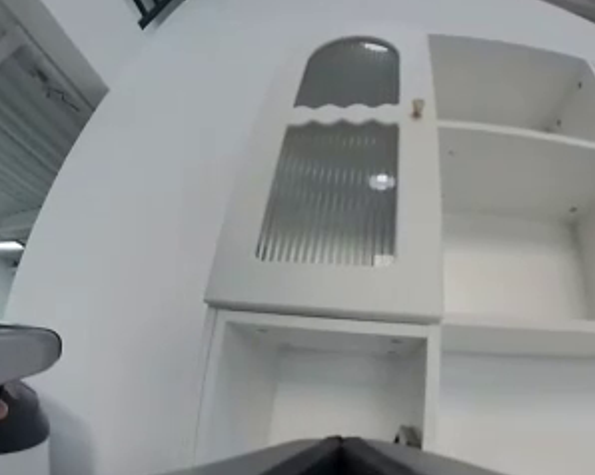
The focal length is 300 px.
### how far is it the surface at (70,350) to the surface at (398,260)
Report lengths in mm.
about 929 mm

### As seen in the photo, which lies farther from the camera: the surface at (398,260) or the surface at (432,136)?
the surface at (432,136)

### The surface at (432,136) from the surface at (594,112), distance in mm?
about 465 mm

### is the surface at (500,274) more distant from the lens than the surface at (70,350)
no

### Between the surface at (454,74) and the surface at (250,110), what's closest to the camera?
the surface at (454,74)

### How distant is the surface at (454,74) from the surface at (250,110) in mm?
about 622 mm

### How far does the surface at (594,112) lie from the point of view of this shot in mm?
about 465 mm

